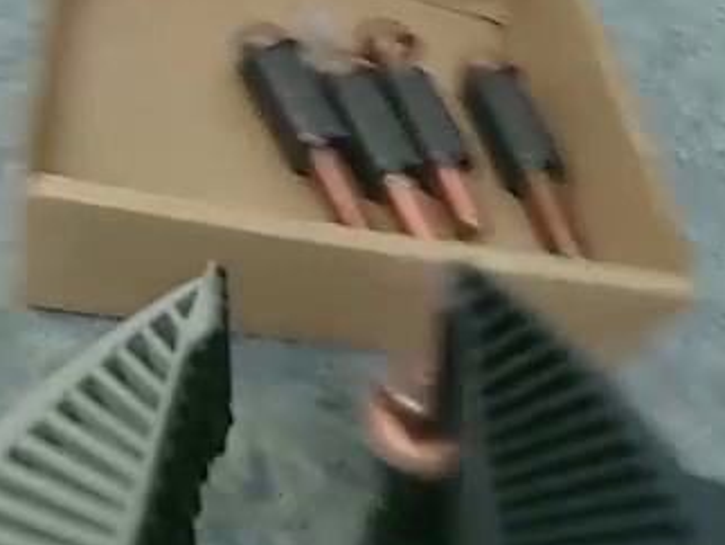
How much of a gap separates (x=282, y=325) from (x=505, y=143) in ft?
0.336

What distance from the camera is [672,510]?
9.2 cm

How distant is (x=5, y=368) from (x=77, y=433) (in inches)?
4.83

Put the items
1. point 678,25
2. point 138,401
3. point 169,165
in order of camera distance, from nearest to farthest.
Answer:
point 138,401 → point 169,165 → point 678,25

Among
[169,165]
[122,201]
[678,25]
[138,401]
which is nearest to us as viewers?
[138,401]

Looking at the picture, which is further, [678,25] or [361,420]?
[678,25]

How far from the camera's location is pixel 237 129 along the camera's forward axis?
0.277 m

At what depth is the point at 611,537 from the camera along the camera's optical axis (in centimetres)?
9.1

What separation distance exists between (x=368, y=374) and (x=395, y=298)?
24 millimetres

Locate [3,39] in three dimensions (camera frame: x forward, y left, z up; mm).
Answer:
(272, 98, 63)

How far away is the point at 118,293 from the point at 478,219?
10.0 cm

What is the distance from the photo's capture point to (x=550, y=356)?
11.0 centimetres

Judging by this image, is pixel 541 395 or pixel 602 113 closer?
pixel 541 395

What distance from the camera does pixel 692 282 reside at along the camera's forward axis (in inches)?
9.22

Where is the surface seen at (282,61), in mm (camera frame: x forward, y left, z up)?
(277, 22, 58)

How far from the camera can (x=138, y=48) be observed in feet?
0.930

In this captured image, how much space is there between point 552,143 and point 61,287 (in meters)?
0.154

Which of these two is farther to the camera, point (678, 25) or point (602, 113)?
point (678, 25)

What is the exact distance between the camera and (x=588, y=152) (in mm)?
294

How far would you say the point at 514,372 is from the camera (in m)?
0.108

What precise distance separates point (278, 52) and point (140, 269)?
0.094 metres

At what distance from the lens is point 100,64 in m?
0.275

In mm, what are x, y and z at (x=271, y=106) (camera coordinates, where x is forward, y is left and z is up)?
(272, 25, 45)
